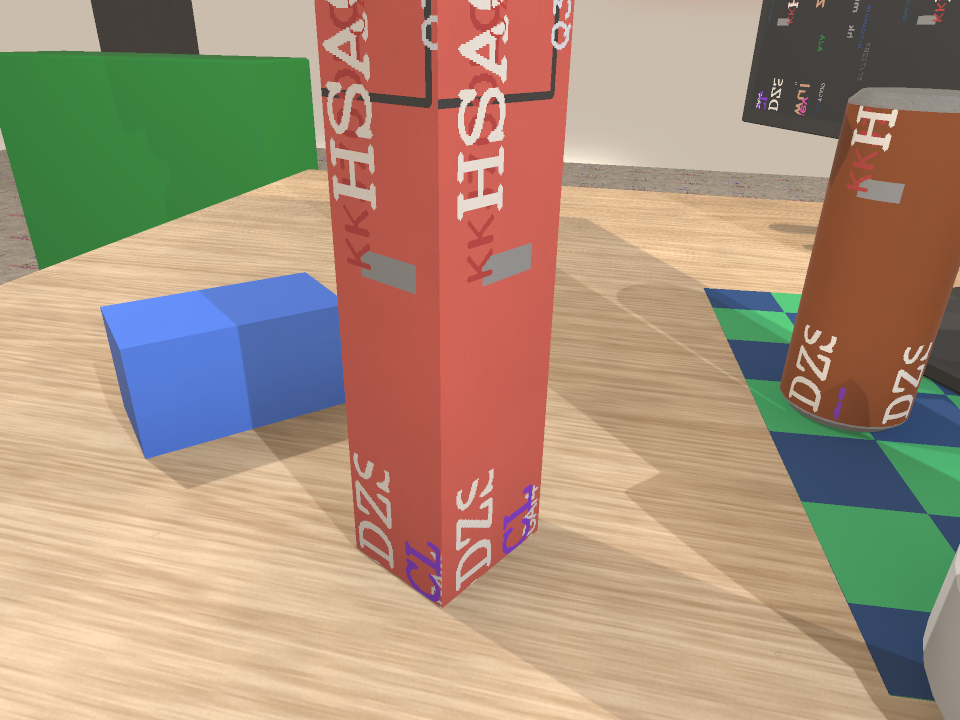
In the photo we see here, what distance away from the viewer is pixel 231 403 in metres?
0.273

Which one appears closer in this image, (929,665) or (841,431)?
(929,665)

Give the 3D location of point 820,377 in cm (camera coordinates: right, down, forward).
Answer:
(14.4, 0.7, 28.5)

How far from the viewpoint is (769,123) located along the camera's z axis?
20.88 inches

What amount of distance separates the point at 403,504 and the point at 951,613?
0.141 meters

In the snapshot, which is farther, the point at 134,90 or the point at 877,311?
the point at 134,90

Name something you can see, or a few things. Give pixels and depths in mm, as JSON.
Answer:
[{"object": "can", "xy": [879, 261], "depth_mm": 256}]

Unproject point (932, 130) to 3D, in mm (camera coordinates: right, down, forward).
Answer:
(156, -79, 234)

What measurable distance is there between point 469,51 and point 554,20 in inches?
1.18

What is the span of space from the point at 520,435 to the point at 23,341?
300mm

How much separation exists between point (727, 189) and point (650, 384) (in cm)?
392.0

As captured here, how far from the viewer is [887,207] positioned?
0.249 m

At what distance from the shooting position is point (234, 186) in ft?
3.701

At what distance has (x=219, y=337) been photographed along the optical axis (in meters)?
0.260

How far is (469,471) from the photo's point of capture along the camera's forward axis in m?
0.185

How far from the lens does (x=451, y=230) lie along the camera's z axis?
15.0 cm

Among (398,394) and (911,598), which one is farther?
(911,598)

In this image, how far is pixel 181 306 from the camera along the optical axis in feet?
0.918
